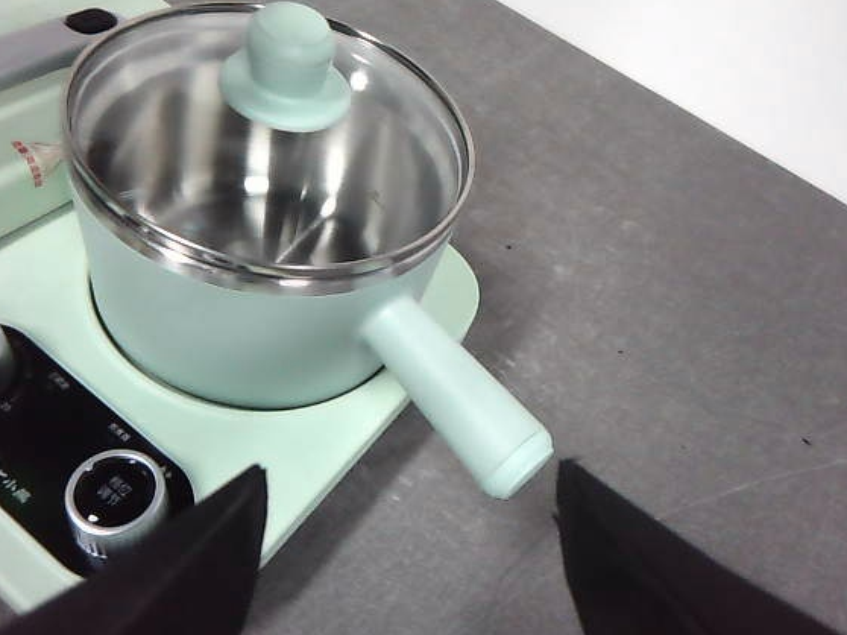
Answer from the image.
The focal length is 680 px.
the steamer at (249, 341) side-to-side offset from the gripper axis (centimetres; positive means right): -6
fingertip approach offset of the steamer at (249, 341) (centimetres): 13
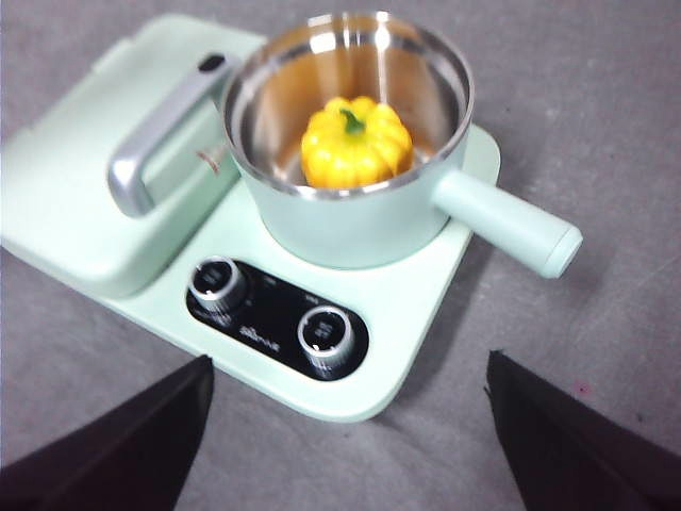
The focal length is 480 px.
fingertip approach offset of the open steamer (centimetres): 16
